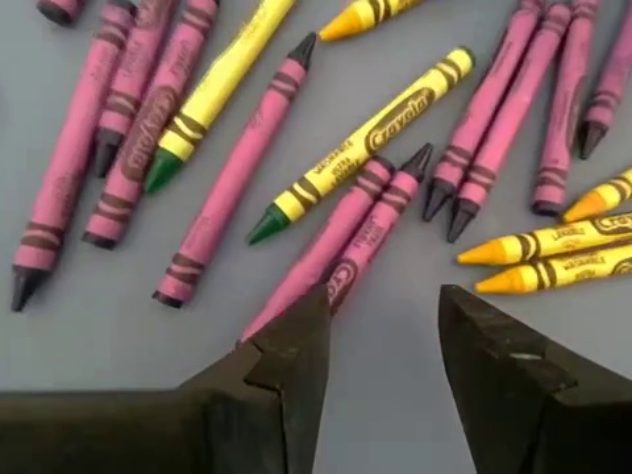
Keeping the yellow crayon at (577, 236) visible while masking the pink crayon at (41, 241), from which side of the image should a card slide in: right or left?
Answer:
left
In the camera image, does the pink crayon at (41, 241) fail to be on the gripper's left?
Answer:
no
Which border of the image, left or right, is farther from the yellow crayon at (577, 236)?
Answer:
left
